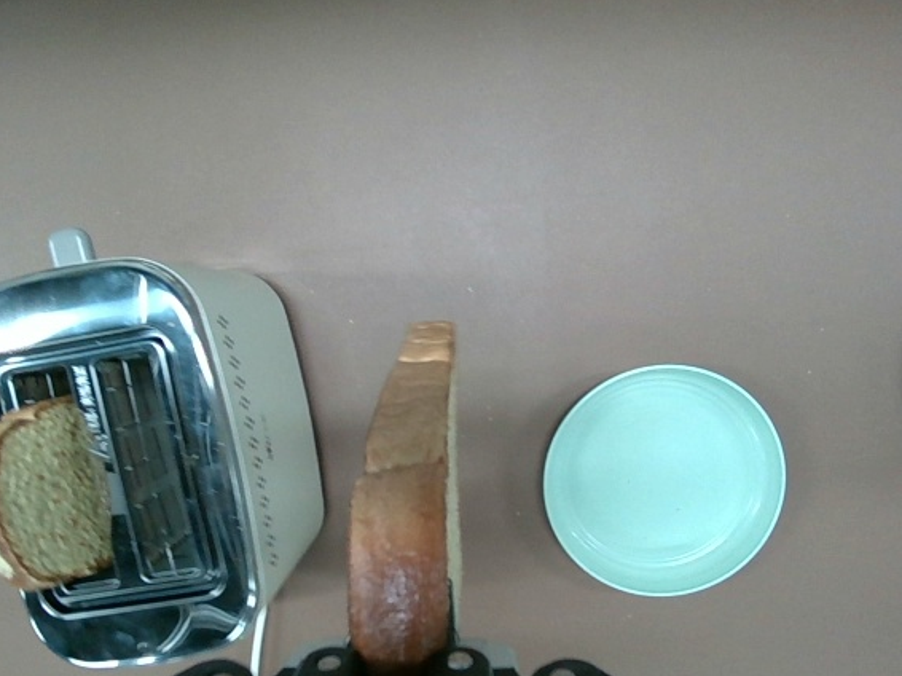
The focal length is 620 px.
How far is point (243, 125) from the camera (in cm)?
51.3
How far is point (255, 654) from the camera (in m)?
0.569
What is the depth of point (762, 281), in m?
0.508
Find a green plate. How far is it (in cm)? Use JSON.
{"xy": [665, 480], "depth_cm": 52.8}
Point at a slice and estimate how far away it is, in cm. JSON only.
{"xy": [405, 518], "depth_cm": 11.7}
